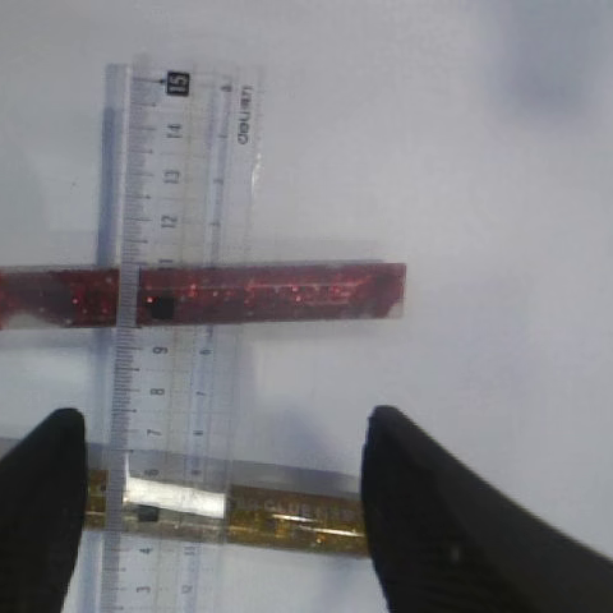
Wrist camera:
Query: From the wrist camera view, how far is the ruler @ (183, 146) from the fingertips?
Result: Approx. 7.1 centimetres
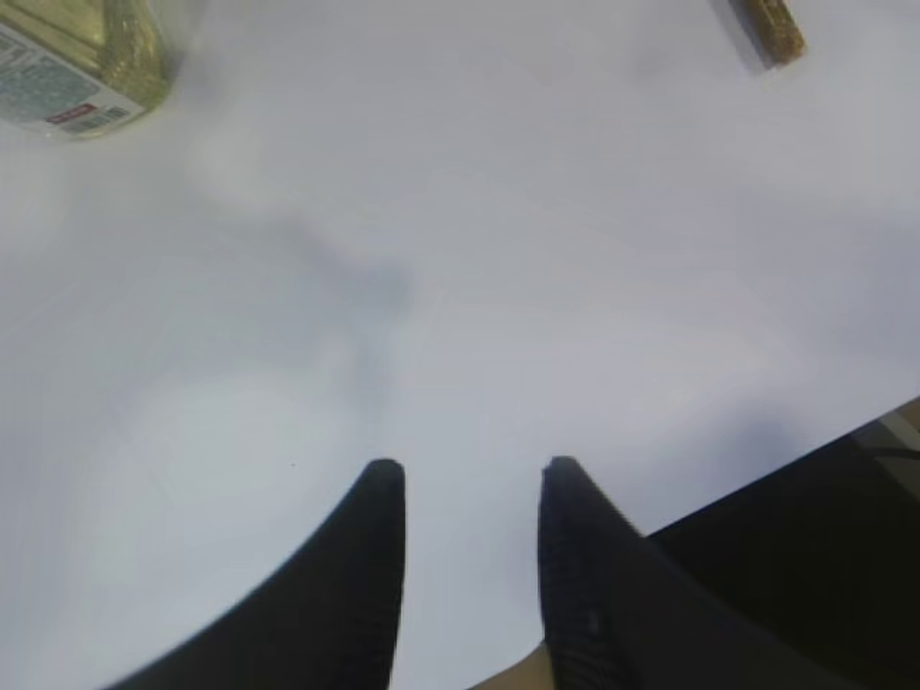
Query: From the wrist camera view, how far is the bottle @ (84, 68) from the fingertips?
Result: Approx. 22.2 centimetres
